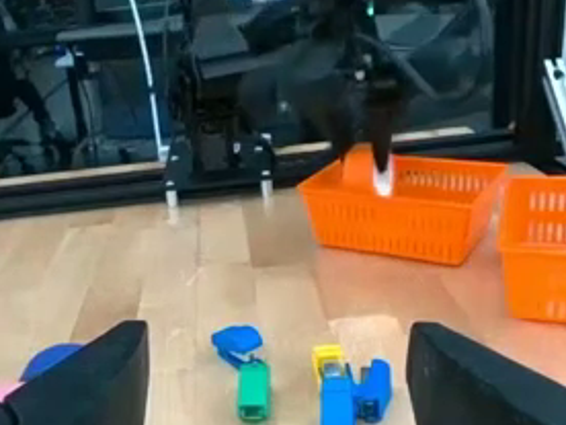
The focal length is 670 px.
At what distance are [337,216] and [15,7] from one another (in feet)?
8.873

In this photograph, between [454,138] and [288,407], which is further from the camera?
[454,138]

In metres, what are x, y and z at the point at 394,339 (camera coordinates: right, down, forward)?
(0.075, 0.087, 0.460)

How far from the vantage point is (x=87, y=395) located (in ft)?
0.241

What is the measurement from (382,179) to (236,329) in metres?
0.219

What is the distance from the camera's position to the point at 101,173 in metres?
0.832

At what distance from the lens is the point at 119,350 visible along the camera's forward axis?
8.9 cm

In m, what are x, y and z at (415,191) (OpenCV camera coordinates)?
(0.127, -0.019, 0.666)

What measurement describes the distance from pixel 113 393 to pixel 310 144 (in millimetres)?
800

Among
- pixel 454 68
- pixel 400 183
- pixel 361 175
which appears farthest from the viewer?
pixel 400 183

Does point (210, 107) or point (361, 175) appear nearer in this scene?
point (361, 175)

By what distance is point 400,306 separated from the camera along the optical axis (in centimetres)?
50.2

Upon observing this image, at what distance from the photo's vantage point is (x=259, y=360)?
1.396 feet

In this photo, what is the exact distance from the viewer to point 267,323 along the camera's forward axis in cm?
49.0

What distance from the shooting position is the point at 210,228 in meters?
0.673

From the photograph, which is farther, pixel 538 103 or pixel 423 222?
pixel 538 103

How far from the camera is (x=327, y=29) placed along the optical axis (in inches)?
20.94

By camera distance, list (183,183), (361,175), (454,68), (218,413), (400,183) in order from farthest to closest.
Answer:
1. (183,183)
2. (400,183)
3. (361,175)
4. (454,68)
5. (218,413)

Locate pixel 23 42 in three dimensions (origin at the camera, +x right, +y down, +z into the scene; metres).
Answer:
(-1.064, -0.698, 2.647)

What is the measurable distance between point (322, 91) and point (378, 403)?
24.4 centimetres

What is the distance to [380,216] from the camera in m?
0.570

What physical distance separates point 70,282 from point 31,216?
0.687ft

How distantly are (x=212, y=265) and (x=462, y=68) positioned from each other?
0.261 meters
